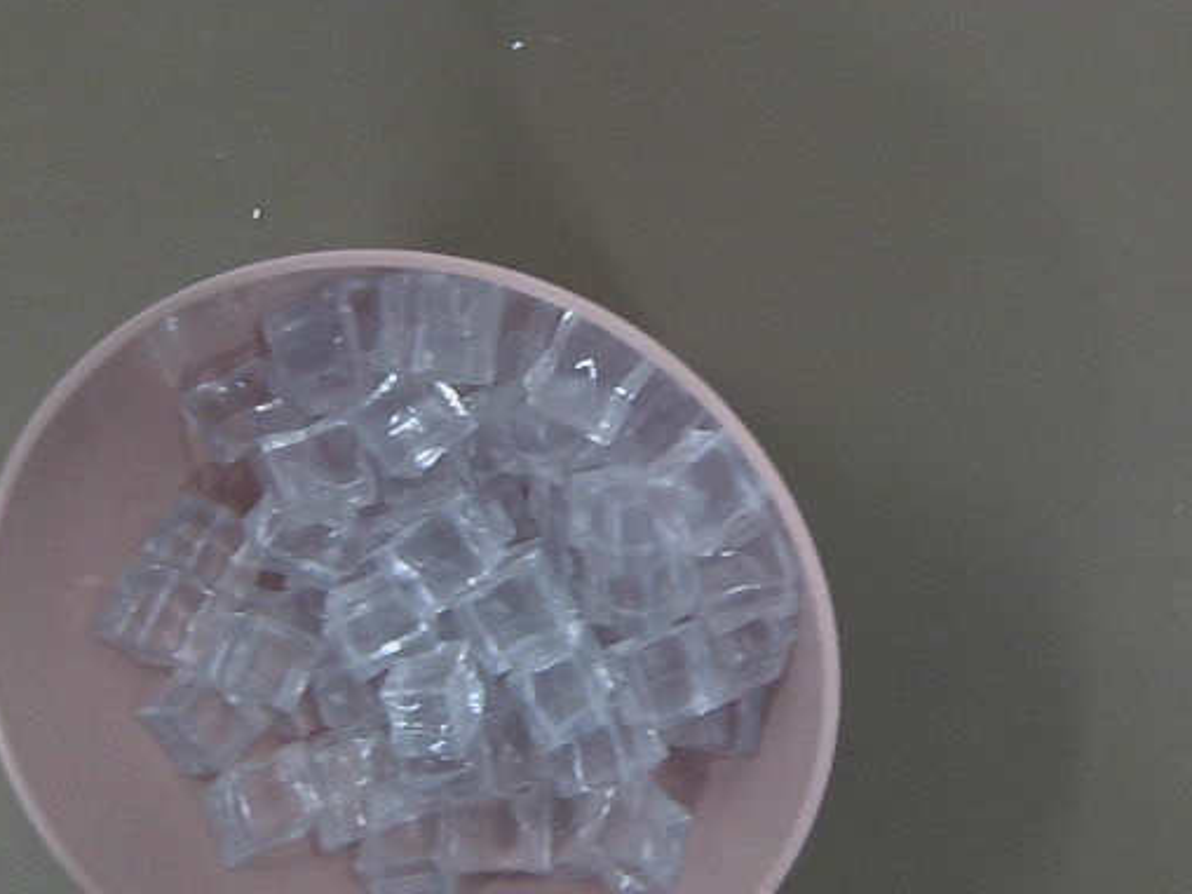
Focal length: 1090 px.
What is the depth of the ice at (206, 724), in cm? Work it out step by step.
Physical size ≈ 2.8 cm
Edges: (164, 682), (239, 756)
Size in the image = √((239 - 164)² + (756 - 682)²) = 105 px
Depth = focal length · physical size / size in the image = 1090 · 2.8 / 105 = 29.1 cm
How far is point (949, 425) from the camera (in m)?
0.334
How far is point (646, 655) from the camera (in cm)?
28.1
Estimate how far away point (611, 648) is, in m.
0.283
